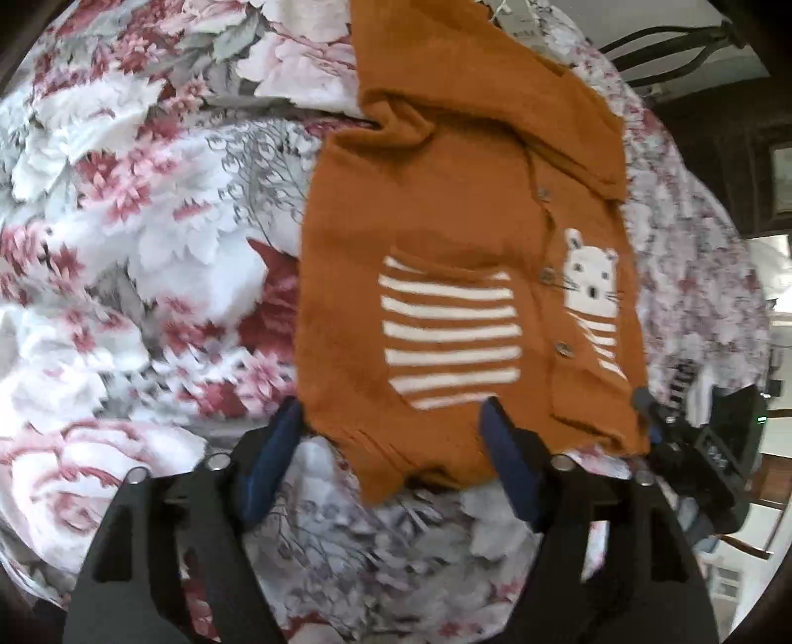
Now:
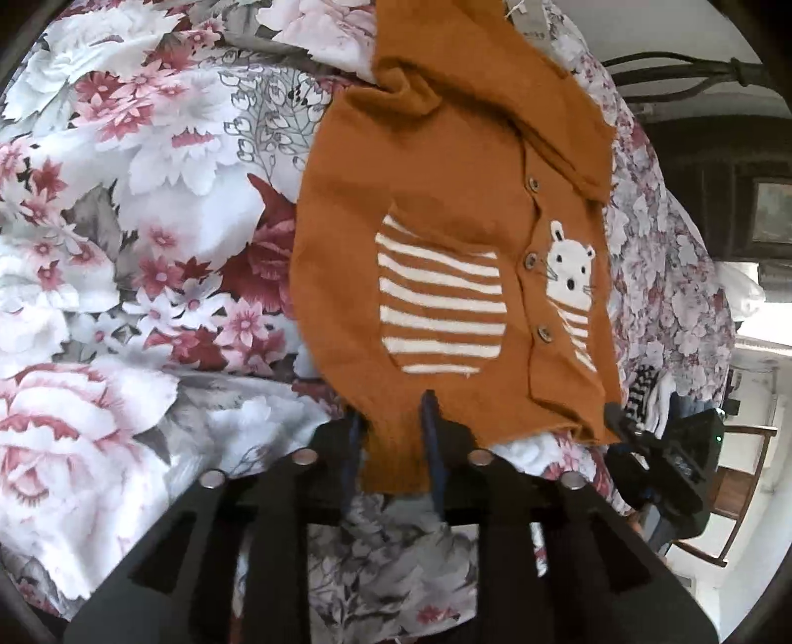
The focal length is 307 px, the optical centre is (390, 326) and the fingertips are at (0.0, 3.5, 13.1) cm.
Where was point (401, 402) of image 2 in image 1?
[414, 439]
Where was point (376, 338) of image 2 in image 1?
[384, 381]
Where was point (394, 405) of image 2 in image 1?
[408, 444]
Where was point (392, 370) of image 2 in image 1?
[403, 409]
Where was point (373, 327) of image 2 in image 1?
[381, 371]
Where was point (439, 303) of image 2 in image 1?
[448, 336]
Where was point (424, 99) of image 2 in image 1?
[416, 128]
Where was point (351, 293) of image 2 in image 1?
[357, 340]
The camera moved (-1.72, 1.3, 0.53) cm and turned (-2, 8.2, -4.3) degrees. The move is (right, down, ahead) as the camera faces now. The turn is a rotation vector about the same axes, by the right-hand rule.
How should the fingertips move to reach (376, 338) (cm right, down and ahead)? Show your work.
Match in image 1: (384, 381)
Lens distortion: small
With the camera's turn undone = (384, 381) rotated by (2, -8.2, 4.3) degrees = (336, 368)
Disparity in x = 336 - 376 = -40 px
Pixels from centre = 336 - 390 = -54 px
Depth = (focal length * move right - pixels from centre * move ahead) / disparity = (307 * (-1.72) - (-54) * 0.53) / (-40) = (-528.04 - (-28.62)) / (-40) = -499.42 / (-40) = 12.5 cm
Right of the camera = (x - centre x) * depth / focal length = (376 - 390) * 12.5 / 307 = -0.6 cm
Down from the camera = (y - centre y) * depth / focal length = (338 - 326) * 12.5 / 307 = 0.5 cm
Offset = (right, down, depth) - fingertips = (-0.6, 0.5, 12.5) - (0.0, 3.5, 13.1) = (-0.6, -3.0, -0.6) cm
Between the fingers? no
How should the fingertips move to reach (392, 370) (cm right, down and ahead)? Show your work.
Match in image 1: (403, 409)
Lens distortion: small
With the camera's turn undone = (403, 409) rotated by (2, -8.2, 4.3) degrees = (353, 397)
Disparity in x = 353 - 392 = -39 px
Pixels from centre = 353 - 390 = -37 px
Depth = (focal length * move right - pixels from centre * move ahead) / disparity = (307 * (-1.72) - (-37) * 0.53) / (-39) = (-528.04 - (-19.61)) / (-39) = -508.43 / (-39) = 13.0 cm
Right of the camera = (x - centre x) * depth / focal length = (392 - 390) * 13.0 / 307 = 0.1 cm
Down from the camera = (y - centre y) * depth / focal length = (370 - 326) * 13.0 / 307 = 1.9 cm
Offset = (right, down, depth) - fingertips = (0.1, 1.9, 13.0) - (0.0, 3.5, 13.1) = (0.1, -1.6, -0.1) cm
Between the fingers? maybe
